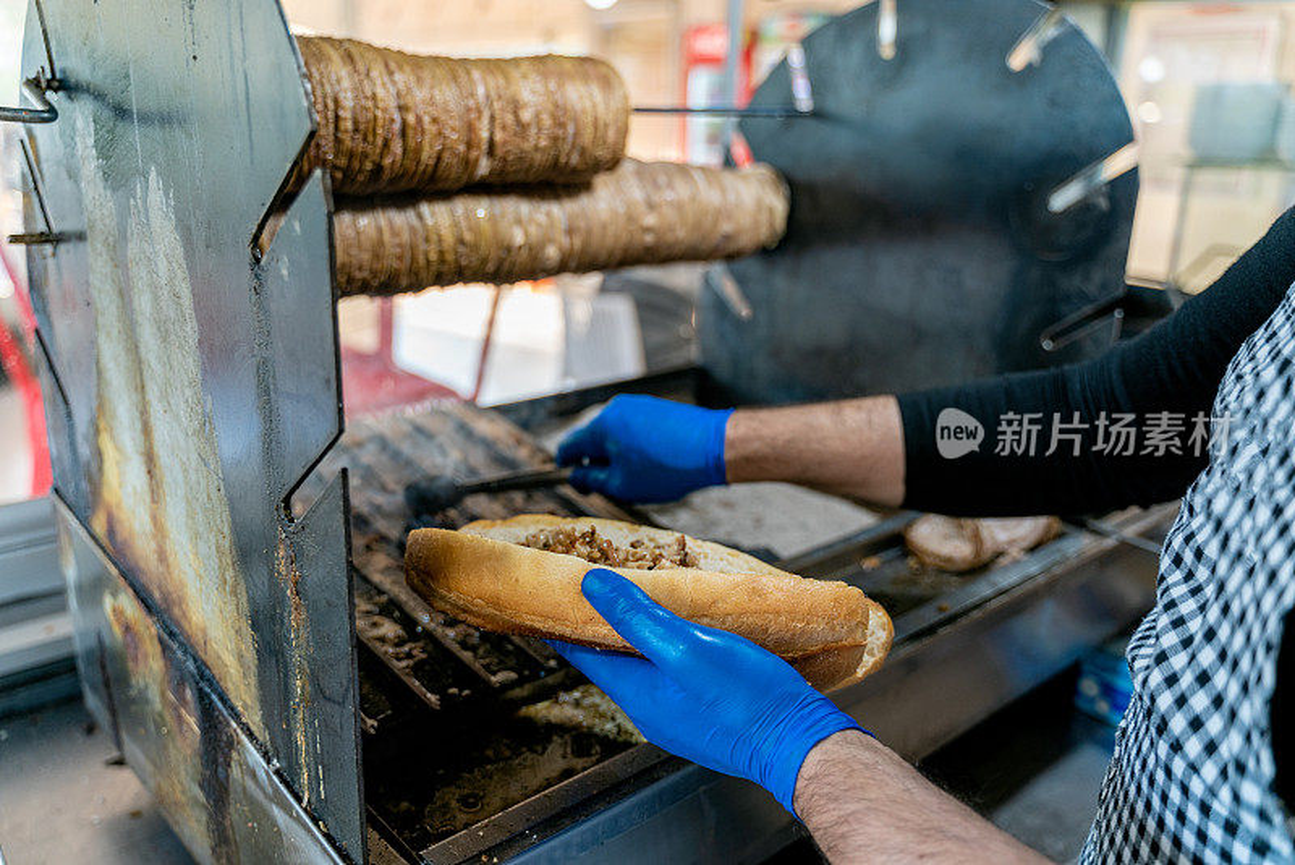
Along the viewing direction, how far away is the baguette bread (centimetres)? Tell me briefly.
Answer:
Estimated at 73.3 centimetres.
Along the viewing direction, how far away is the blue latex glove at (704, 689) (centimetres)? Tell me briefly.
Answer:
Estimated at 63.1 centimetres.
Along the viewing direction, how far away is the spot at (920, 138) (centimetres)? Tell me briefly.
Answer:
Estimated at 104.0 centimetres.
Along the viewing direction, how far away is the metal skewer rod at (722, 110) (centimetres)? Tell me briefly.
Answer:
Estimated at 106.5 centimetres.
Along the viewing direction, how far away is the roasted kokorec meat roll at (557, 227) (centimetres)? Tell me briefly.
Answer:
Estimated at 99.3 centimetres.
